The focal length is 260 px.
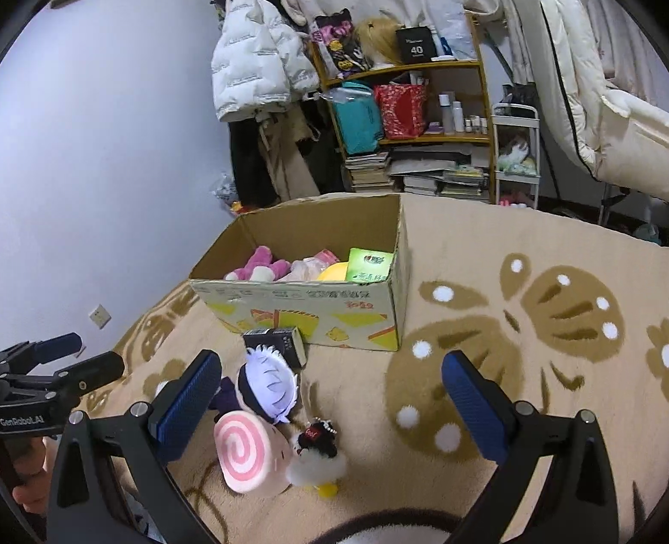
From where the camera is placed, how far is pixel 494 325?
0.26m

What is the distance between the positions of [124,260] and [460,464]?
1335 mm

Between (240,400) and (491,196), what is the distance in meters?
1.16

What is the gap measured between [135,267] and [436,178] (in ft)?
4.72

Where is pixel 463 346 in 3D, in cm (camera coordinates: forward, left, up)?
(25.1, -13.8, -7.9)

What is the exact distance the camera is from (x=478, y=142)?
2.839 feet

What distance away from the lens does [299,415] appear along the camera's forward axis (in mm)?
242

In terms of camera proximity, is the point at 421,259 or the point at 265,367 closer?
the point at 265,367

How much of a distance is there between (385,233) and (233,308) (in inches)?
8.33

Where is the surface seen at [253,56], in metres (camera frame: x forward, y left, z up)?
(0.714, 0.301, 0.809)

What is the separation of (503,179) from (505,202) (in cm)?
16.2

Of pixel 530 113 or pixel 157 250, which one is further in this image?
pixel 157 250

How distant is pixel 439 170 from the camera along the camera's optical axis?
1043 mm

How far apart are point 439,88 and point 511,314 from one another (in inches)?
45.47

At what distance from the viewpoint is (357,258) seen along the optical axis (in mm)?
273

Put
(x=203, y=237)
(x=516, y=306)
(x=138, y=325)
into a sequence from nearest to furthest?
(x=516, y=306) → (x=138, y=325) → (x=203, y=237)

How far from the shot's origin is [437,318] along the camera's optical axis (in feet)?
0.95

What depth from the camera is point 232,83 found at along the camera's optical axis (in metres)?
0.75

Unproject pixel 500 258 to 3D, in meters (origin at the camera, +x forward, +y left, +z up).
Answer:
(0.331, -0.242, 0.020)

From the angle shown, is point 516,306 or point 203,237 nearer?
point 516,306

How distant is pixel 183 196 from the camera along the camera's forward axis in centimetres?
112.3

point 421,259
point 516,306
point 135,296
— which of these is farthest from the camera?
point 135,296

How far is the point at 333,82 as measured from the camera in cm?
93.7
